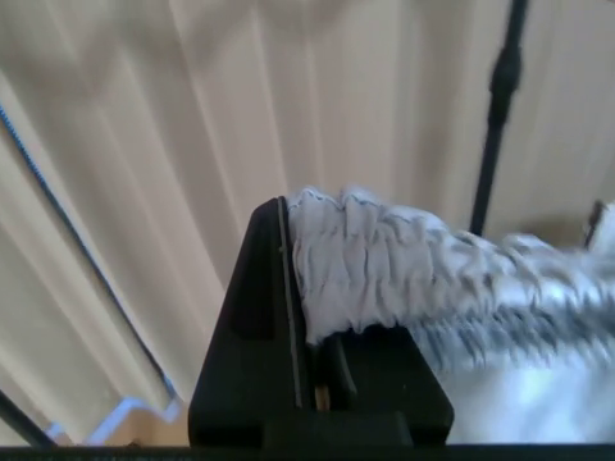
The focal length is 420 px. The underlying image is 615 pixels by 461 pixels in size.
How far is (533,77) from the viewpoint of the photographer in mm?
878

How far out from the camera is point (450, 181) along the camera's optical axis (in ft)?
3.10

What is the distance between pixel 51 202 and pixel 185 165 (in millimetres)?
224

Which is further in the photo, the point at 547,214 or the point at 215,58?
the point at 547,214

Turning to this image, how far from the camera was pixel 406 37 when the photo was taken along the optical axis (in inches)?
27.75

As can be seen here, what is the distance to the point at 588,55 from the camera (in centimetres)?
89.6

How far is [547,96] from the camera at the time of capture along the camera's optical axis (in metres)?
0.92

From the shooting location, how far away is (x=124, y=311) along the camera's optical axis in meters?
0.84

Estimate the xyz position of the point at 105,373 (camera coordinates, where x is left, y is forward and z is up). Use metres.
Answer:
(0.504, 1.009, -0.357)

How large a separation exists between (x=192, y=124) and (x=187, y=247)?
0.823ft

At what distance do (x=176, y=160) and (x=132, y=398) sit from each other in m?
0.72

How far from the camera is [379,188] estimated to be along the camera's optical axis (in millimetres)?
888

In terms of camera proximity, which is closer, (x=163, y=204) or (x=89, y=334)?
(x=163, y=204)

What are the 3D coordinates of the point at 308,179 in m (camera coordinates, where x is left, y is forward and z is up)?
(0.000, 0.839, 0.101)

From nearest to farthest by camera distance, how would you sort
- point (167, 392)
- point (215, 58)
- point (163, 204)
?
point (215, 58)
point (163, 204)
point (167, 392)

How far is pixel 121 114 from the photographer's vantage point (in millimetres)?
633

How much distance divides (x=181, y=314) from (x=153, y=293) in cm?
11.0

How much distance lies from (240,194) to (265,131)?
0.507 ft

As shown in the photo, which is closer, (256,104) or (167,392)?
(256,104)

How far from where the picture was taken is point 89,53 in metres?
0.57

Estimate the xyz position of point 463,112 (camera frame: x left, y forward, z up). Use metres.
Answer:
(-0.297, 0.850, 0.229)

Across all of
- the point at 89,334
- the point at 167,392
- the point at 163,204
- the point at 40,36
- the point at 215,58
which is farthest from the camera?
the point at 167,392

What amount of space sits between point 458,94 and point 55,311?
3.005ft
